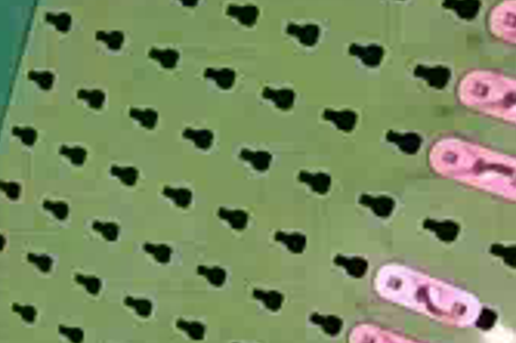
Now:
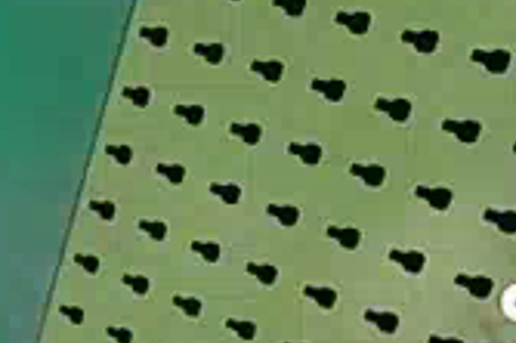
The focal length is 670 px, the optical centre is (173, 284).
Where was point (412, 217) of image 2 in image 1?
[295, 201]
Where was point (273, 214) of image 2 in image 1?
[168, 196]
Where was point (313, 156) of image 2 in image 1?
[206, 141]
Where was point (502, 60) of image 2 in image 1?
[376, 54]
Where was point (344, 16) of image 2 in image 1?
[235, 9]
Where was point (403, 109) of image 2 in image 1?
[287, 98]
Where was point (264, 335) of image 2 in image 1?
[160, 311]
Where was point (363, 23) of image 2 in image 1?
[252, 15]
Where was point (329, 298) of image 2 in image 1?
[219, 276]
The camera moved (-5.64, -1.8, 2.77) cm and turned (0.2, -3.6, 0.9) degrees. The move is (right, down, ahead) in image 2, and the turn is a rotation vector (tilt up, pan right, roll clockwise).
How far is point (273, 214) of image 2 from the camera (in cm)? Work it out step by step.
Same point in image 1: (168, 196)
Lens distortion: small
With the camera's turn undone = (168, 196) rotated by (-0.2, 3.6, -0.9) degrees = (209, 198)
Shift in x = 209 - 273 = -64 px
Pixels from centre = 209 - 173 = 36 px
Depth = (focal length * move right - pixels from centre * move ahead) / shift = (670 * (-5.64) - 36 * 2.77) / (-64) = (-3778.8 - 99.72) / (-64) = -3878.52 / (-64) = 60.6 cm
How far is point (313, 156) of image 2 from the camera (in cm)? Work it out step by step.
Same point in image 1: (206, 141)
Lens distortion: small
With the camera's turn undone = (206, 141) rotated by (-0.2, 3.6, -0.9) degrees = (246, 142)
Shift in x = 246 - 313 = -67 px
Pixels from centre = 246 - 173 = 73 px
Depth = (focal length * move right - pixels from centre * move ahead) / shift = (670 * (-5.64) - 73 * 2.77) / (-67) = (-3778.8 - 202.21) / (-67) = -3981.01 / (-67) = 59.4 cm
